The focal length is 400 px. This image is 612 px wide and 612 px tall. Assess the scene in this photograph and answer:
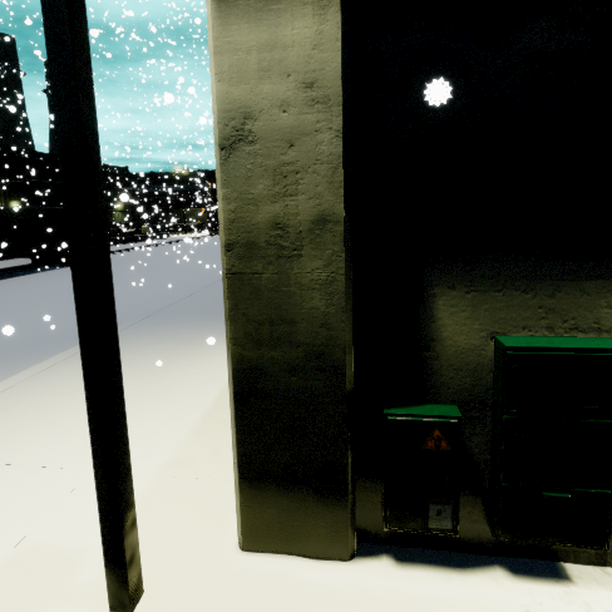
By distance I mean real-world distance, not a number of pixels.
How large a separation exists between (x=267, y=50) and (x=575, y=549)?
4.46 meters

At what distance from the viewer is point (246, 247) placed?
2.98m

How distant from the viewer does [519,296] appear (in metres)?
3.02

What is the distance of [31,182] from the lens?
33.8m

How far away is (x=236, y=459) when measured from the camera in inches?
134

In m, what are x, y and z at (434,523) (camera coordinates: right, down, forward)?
(0.99, 1.66, 3.32)

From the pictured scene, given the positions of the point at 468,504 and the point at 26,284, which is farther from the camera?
the point at 26,284

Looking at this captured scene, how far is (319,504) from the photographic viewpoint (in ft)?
11.2

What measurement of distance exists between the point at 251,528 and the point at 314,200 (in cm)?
276

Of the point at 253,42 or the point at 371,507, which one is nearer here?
the point at 253,42

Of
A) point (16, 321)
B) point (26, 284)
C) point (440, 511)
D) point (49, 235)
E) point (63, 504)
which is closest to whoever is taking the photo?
point (440, 511)

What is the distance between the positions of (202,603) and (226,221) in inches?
112

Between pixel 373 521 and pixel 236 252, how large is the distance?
8.36 ft

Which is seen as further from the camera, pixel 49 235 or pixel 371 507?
pixel 49 235

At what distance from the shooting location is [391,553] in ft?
11.7

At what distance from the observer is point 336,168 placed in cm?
276

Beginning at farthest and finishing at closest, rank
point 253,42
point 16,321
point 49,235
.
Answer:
point 49,235 > point 16,321 > point 253,42

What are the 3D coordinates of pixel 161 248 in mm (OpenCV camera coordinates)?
(-14324, -5792, 38775)

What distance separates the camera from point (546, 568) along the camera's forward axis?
342 cm

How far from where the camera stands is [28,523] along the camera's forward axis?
394cm

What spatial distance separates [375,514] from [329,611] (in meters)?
0.78

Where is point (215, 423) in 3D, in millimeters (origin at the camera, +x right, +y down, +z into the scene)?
(-1263, 1583, 5674)

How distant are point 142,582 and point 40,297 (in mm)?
16386
